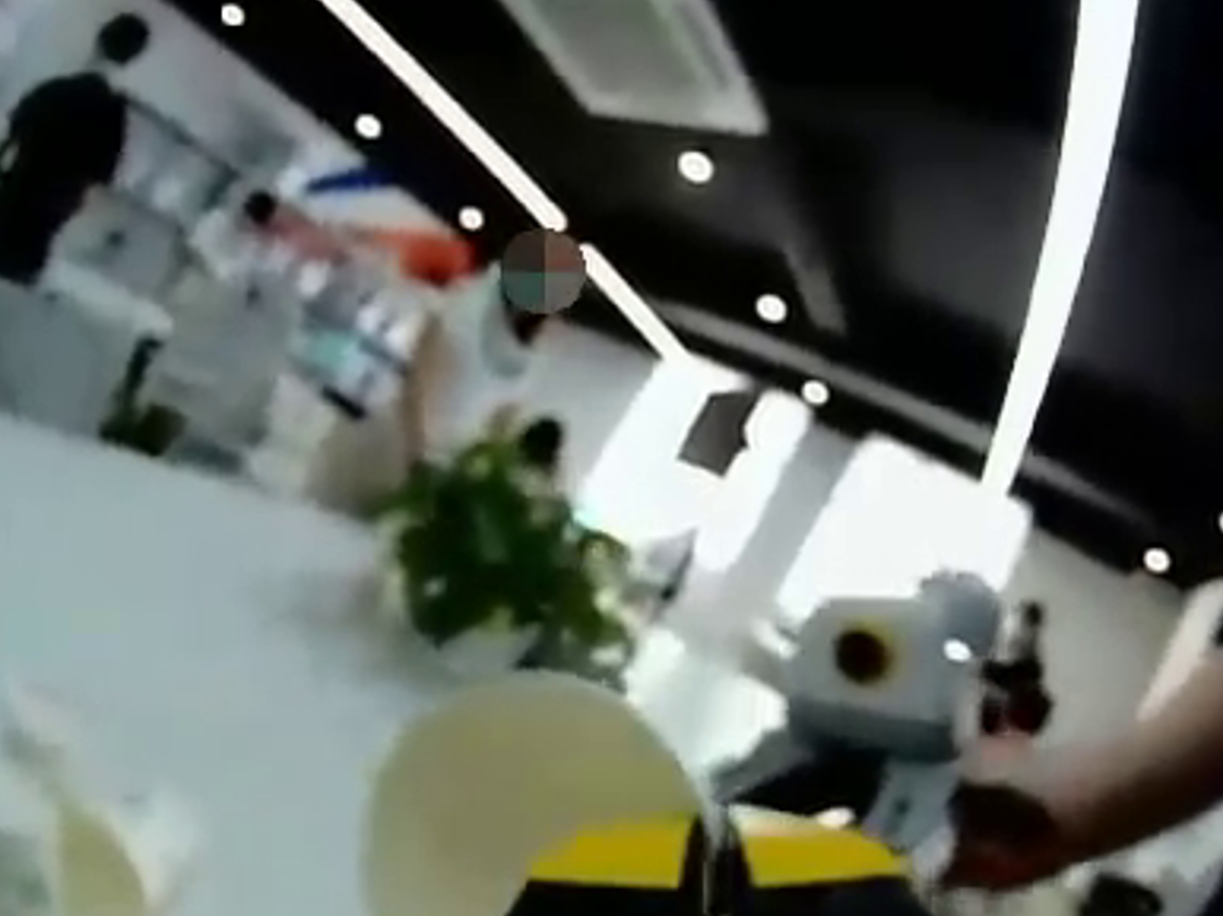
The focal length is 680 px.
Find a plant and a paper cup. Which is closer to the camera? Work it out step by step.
Plant: pixel (489, 546), depth ≈ 75.8 cm
Paper cup: pixel (540, 759), depth ≈ 11.3 cm
Depths: 11.3 < 75.8
Closer to the camera: paper cup
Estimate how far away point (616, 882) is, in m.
0.090
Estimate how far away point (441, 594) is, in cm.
78.6
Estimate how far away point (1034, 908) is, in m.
3.011
